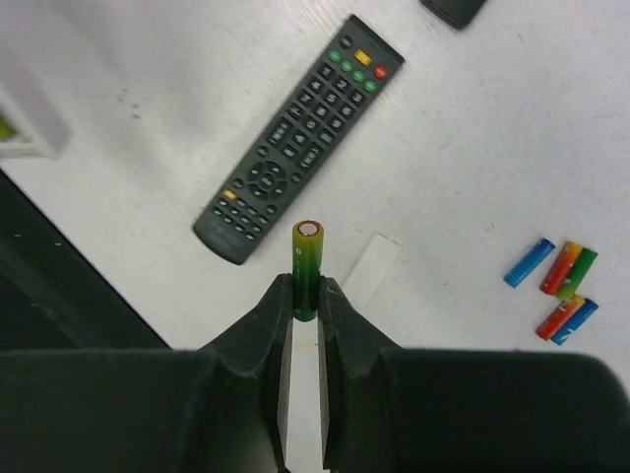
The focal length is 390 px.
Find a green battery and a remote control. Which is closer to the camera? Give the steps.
Green battery: pixel (309, 231), depth ≈ 12.4 cm
Remote control: pixel (357, 64), depth ≈ 25.0 cm
Compare the depths: 12.4 < 25.0
Closer to the camera: green battery
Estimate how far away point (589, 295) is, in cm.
30.0
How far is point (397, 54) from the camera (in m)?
0.250
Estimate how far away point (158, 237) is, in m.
0.310
